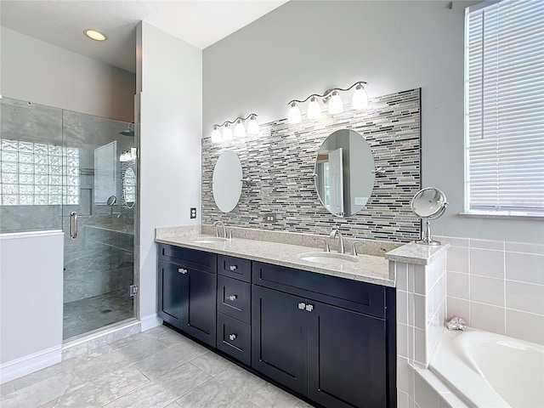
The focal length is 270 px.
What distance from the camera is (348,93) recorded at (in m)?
2.04

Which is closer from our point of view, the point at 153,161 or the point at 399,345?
the point at 399,345

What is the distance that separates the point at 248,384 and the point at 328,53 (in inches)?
99.8

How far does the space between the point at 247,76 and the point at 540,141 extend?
7.63 ft

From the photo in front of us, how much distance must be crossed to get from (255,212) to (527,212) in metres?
1.98

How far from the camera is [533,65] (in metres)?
1.41

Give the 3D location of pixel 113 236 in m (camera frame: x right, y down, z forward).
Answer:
(-1.82, 0.38, 3.09)

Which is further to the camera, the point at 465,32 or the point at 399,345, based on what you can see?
the point at 465,32

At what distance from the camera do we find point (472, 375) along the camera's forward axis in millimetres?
1154

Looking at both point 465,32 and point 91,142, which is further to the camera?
point 91,142

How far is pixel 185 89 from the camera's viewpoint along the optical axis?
304 centimetres

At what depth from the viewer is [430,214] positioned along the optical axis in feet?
5.11

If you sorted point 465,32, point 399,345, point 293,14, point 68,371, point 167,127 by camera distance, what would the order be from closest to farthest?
point 399,345 → point 465,32 → point 68,371 → point 293,14 → point 167,127

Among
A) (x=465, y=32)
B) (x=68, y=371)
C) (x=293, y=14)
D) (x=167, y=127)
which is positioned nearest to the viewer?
(x=465, y=32)

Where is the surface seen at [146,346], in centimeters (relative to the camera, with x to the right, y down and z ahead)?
(-109, 124, 235)

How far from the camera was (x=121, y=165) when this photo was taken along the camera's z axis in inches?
117

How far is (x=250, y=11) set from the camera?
2549mm

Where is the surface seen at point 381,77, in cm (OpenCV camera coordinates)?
(76, -88, 188)

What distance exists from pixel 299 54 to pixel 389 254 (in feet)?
6.17

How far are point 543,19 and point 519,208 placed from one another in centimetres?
98

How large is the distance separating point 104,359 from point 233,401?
119 cm

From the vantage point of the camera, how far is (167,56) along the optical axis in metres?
2.86

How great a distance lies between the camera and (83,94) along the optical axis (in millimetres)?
3297
